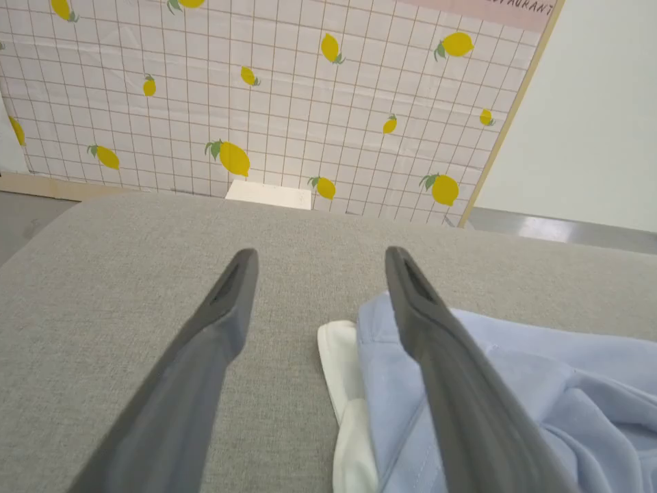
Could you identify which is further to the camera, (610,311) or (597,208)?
(597,208)

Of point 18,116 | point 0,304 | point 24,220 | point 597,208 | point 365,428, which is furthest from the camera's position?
point 597,208

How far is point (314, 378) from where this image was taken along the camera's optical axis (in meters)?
0.232

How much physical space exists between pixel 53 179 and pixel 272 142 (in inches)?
25.59

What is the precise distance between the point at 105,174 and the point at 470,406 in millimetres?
1074

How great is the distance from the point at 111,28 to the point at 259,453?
88.8 cm

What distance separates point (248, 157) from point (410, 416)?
802 mm

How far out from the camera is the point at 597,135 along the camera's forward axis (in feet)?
3.490

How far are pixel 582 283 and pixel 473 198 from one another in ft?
2.045

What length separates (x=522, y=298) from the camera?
343 mm

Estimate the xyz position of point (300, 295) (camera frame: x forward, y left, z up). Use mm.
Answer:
(293, 25, -42)

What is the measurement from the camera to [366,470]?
18.8 centimetres

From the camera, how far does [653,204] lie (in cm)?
123.1

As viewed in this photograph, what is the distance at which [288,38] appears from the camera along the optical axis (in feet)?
2.335

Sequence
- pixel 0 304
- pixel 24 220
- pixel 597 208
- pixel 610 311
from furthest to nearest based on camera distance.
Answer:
pixel 597 208 > pixel 24 220 > pixel 610 311 > pixel 0 304

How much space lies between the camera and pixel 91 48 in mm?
693

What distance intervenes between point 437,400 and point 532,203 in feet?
4.389

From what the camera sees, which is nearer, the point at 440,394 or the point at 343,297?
the point at 440,394

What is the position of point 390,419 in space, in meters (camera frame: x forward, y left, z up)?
(0.192, -0.034, -0.097)

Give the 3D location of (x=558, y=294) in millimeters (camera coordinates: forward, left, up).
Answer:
(362, -241, -50)

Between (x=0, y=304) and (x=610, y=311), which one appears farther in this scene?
(x=610, y=311)

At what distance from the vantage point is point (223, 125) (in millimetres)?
820

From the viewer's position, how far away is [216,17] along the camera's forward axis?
678 millimetres
